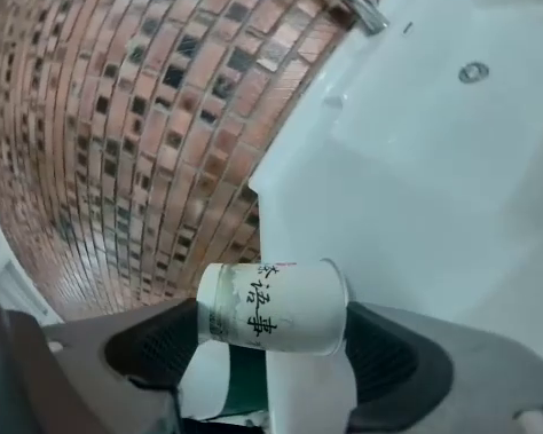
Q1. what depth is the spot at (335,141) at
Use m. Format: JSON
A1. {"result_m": 0.273}

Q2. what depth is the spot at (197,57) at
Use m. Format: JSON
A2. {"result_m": 0.287}

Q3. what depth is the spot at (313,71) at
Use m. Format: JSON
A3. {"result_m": 0.328}

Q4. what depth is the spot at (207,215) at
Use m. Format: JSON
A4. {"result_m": 0.534}

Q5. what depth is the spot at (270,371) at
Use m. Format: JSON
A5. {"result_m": 0.141}

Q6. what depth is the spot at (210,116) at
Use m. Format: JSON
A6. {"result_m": 0.370}

